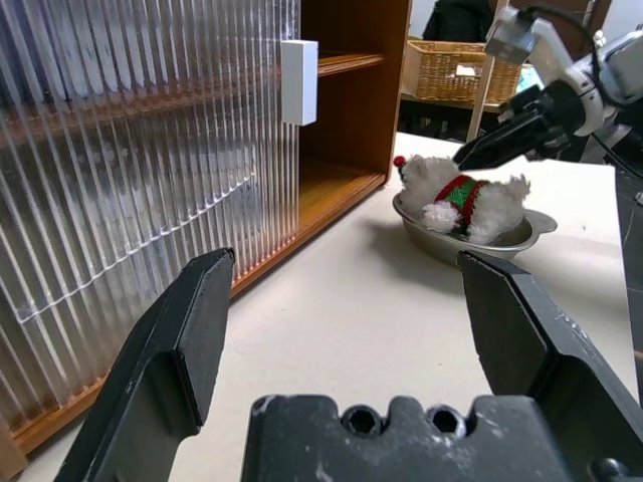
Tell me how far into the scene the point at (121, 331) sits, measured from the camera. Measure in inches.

9.2 in

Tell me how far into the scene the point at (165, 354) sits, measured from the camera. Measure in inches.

2.6 in

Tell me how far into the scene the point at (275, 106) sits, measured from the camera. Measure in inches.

11.6 in

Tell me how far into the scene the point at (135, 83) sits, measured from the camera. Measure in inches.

7.9 in

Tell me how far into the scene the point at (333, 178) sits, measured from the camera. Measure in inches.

20.4 in

